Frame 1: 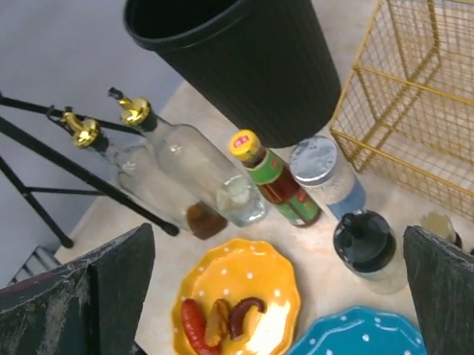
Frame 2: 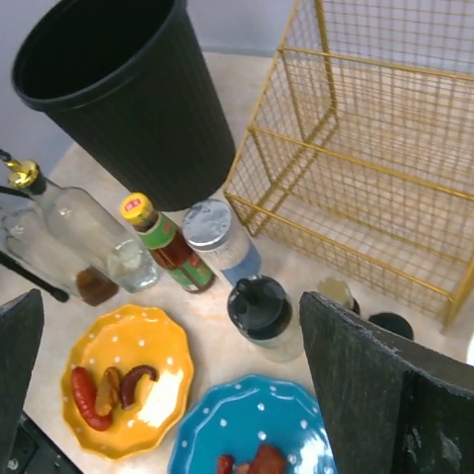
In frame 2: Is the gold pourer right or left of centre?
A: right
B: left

B

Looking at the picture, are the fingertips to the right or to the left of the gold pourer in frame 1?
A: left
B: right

B

